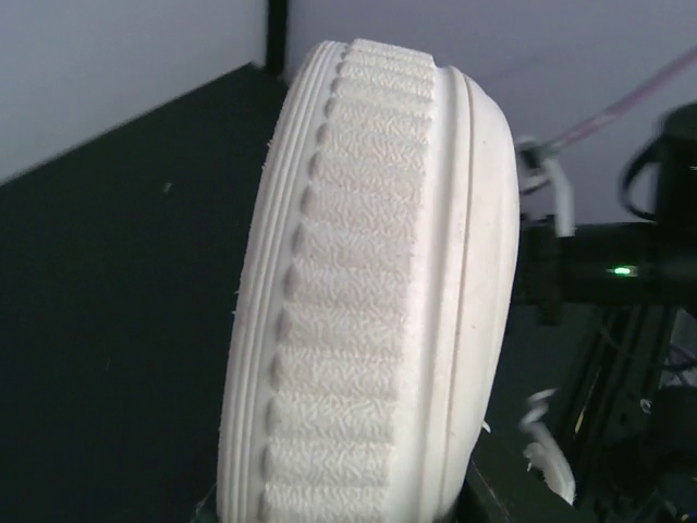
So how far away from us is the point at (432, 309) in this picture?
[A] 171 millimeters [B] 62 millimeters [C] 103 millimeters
[B] 62 millimeters

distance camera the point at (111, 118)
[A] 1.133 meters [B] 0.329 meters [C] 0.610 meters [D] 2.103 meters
[C] 0.610 meters

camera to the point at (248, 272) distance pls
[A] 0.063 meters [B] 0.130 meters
[A] 0.063 meters

